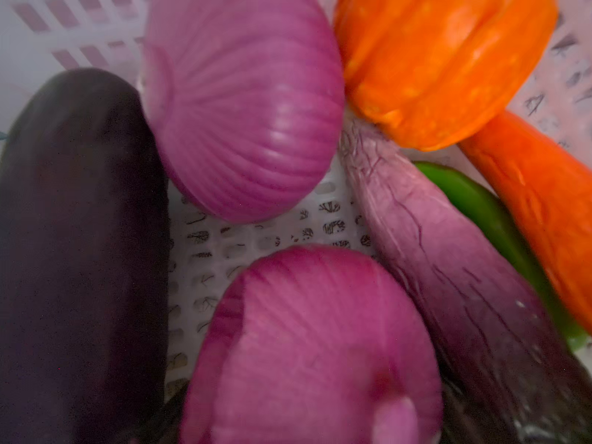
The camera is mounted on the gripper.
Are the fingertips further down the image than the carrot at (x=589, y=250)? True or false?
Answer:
True
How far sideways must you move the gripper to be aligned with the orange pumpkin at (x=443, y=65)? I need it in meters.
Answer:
0.034 m right
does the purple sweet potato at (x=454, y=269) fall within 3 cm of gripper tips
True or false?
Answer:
False
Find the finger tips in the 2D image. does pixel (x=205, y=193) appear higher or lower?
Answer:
Higher
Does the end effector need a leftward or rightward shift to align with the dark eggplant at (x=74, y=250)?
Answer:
Left
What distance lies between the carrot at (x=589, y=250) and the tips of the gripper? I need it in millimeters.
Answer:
92 mm
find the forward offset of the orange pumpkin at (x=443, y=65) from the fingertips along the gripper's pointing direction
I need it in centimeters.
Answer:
1.6 cm
